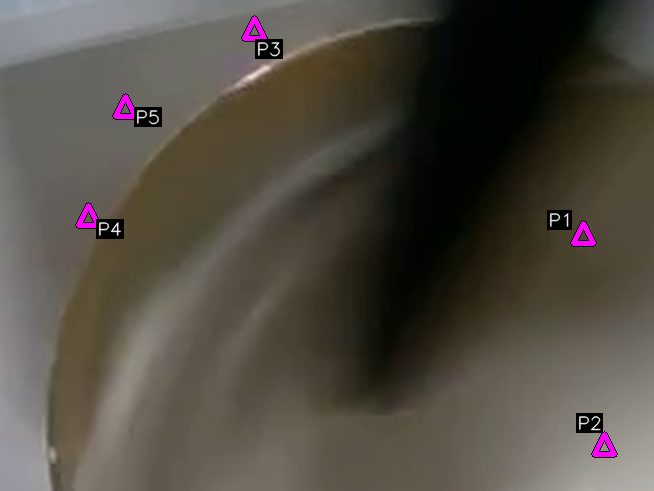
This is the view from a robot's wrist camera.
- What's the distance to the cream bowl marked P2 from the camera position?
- 18 centimeters from the camera.
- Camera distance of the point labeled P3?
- Close to 20 centimeters.
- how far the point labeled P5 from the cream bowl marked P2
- Around 11 centimeters, point to point.
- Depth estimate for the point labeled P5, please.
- Somewhere near 20 centimeters.
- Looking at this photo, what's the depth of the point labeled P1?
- Its depth is about 18 centimeters.
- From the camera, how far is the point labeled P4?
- That's 20 centimeters.
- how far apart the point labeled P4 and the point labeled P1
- About 9 centimeters.
